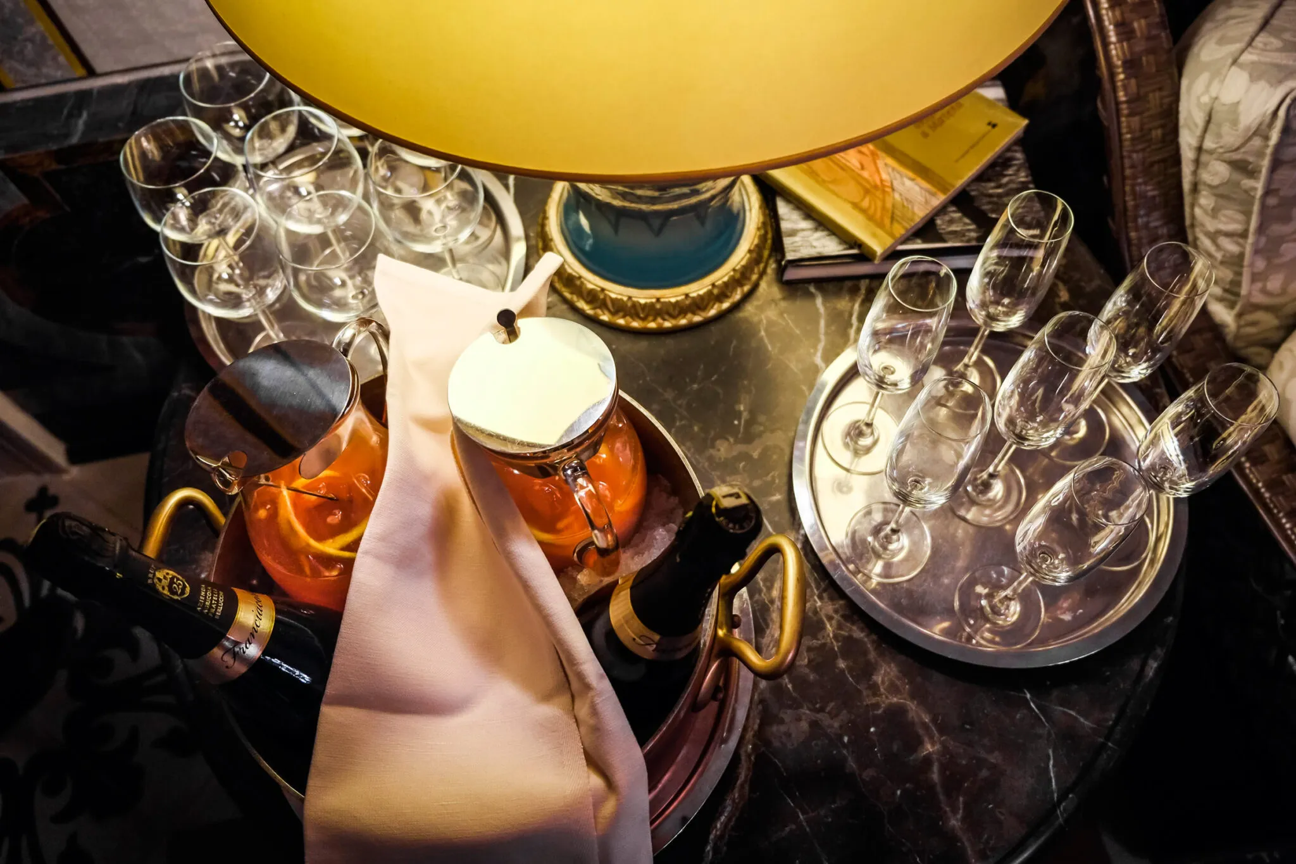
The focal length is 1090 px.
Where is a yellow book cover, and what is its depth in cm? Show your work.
Location: (900, 174)
Edge pixels: (812, 212), (1024, 119)
Span in pixels = sqrt((1024 - 812)**2 + (212 - 119)**2) = 232 px
Actual span ~ 21.6 cm
Distance from the camera = focal length * actual span / span in pixels = 1090 * 21.6 / 232 = 101.5 cm
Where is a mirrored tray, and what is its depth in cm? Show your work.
Location: (975, 544)
Edge pixels: (792, 459), (1165, 591)
Span in pixels = sqrt((1165 - 792)**2 + (591 - 459)**2) = 396 px
Actual span ~ 32.2 cm
Distance from the camera = focal length * actual span / span in pixels = 1090 * 32.2 / 396 = 88.6 cm
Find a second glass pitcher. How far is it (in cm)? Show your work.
Location: (554, 434)
Edge pixels: (499, 318), (616, 569)
Span in pixels = sqrt((616 - 499)**2 + (569 - 318)**2) = 277 px
Actual span ~ 16.9 cm
Distance from the camera = focal length * actual span / span in pixels = 1090 * 16.9 / 277 = 66.5 cm
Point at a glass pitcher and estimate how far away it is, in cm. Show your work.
Location: (297, 456)
Edge pixels: (281, 342), (317, 604)
Span in pixels = sqrt((317 - 281)**2 + (604 - 342)**2) = 264 px
Actual span ~ 16.8 cm
Distance from the camera = focal length * actual span / span in pixels = 1090 * 16.8 / 264 = 69.4 cm
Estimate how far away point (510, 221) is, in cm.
102.0
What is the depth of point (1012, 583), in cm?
87.4
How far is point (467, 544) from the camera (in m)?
0.70
